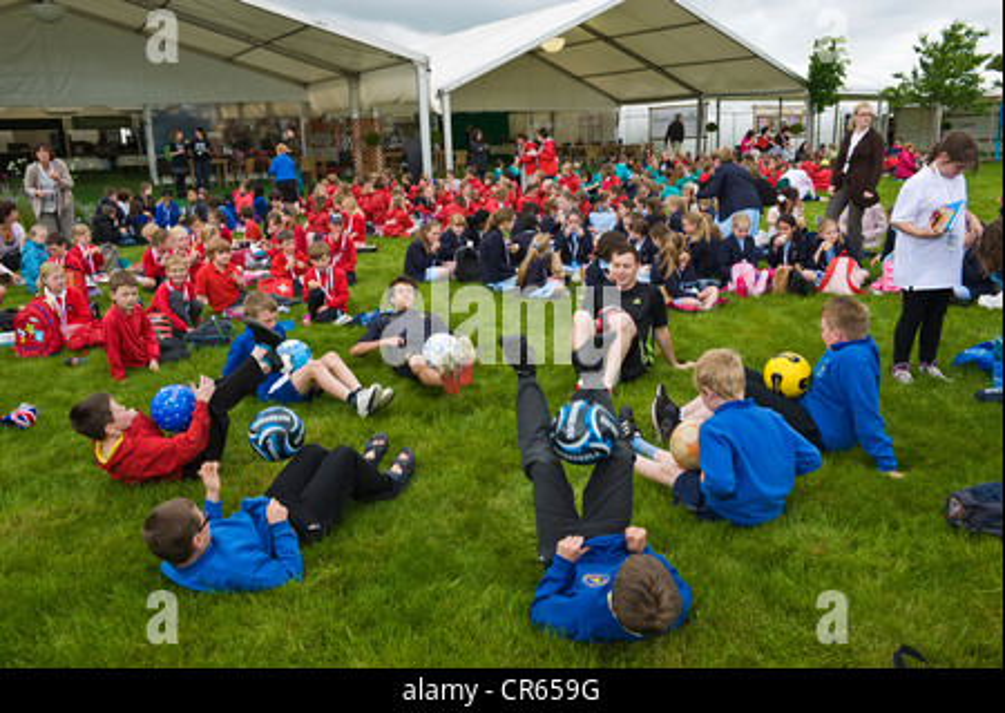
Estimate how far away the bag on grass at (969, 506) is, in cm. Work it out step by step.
Opposite edges: (944, 510), (1002, 510)
Physical size: about 30.2 cm
Size in the image = 1002 - 944 = 58 px
Focal length: about 710 px
Depth = focal length * physical size / size in the image = 710 * 30.2 / 58 = 369.7 cm
